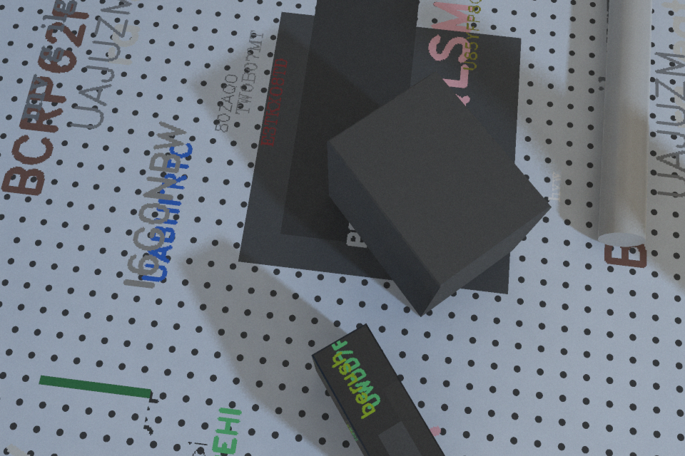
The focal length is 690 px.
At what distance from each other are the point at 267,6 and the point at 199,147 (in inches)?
4.17

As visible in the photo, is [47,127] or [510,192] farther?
[47,127]

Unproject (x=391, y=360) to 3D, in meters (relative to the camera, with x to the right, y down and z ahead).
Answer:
(0.027, 0.072, 0.377)

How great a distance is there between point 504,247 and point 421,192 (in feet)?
0.187

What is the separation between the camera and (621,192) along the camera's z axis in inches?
15.00

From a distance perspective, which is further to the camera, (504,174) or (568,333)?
(568,333)

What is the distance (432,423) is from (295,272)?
11.1cm

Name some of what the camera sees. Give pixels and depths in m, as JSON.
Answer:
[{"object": "box", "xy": [430, 192], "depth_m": 0.323}]

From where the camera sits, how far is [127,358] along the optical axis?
0.376m

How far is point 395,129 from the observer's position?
1.092 ft

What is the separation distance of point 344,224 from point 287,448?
128 mm

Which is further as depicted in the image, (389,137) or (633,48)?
(633,48)

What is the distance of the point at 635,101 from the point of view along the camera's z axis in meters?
0.397

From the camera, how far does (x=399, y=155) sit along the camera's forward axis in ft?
1.079

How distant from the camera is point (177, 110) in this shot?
42.1 centimetres

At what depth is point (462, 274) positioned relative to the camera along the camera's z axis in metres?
0.326

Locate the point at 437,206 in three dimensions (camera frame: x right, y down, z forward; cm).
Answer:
(4.4, -1.0, 32.1)

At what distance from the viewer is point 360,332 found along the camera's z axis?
310 mm
